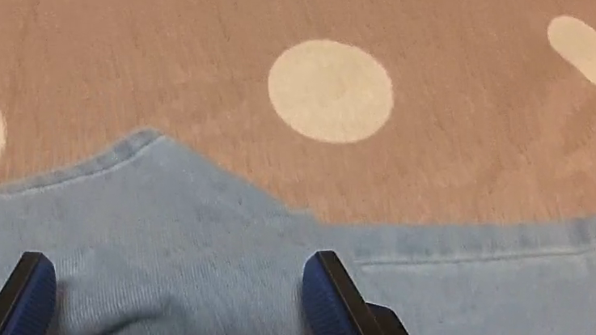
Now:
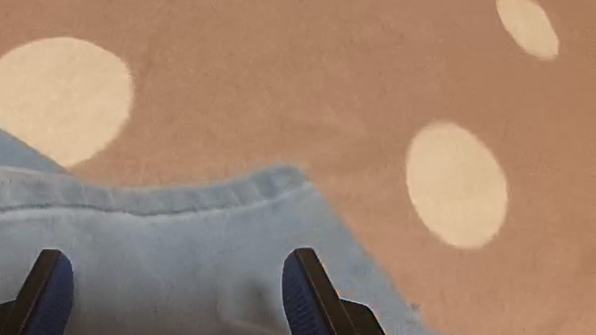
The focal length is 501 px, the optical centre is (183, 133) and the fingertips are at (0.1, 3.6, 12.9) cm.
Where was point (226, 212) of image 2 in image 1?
[89, 177]
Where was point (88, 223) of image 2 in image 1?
out of view
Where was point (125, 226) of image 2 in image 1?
out of view
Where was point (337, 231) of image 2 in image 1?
[195, 162]
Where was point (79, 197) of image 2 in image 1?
out of view
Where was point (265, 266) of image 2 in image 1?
[132, 212]
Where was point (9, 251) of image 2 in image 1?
out of view
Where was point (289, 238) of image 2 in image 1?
[149, 182]
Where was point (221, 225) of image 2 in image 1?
[86, 187]
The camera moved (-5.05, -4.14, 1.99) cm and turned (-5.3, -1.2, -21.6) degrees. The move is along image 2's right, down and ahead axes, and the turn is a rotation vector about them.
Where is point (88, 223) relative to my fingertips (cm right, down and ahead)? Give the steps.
Match in image 1: out of view, so can't triangulate
Estimated depth ≈ 14.9 cm
Right of the camera = (x − centre x) × depth / focal length = (88 − 183) × 14.9 / 501 = -2.8 cm
Down from the camera = (y − centre y) × depth / focal length = (223 − 133) × 14.9 / 501 = 2.7 cm
From the fingertips = (right, down, depth) − fingertips = (-2.8, 2.7, 14.9) − (0.1, 3.6, 12.9) = (-2.9, -0.9, 2.0) cm
Between the fingers? no
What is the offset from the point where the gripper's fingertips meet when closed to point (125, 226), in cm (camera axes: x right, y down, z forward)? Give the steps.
Match in image 1: out of view, so can't triangulate
Estimated depth ≈ 15.5 cm
Right of the camera = (x − centre x) × depth / focal length = (125 − 183) × 15.5 / 501 = -1.8 cm
Down from the camera = (y − centre y) × depth / focal length = (226 − 133) × 15.5 / 501 = 2.9 cm
From the fingertips = (right, down, depth) − fingertips = (-1.8, 2.9, 15.5) − (0.1, 3.6, 12.9) = (-1.9, -0.7, 2.6) cm
Between the fingers? no
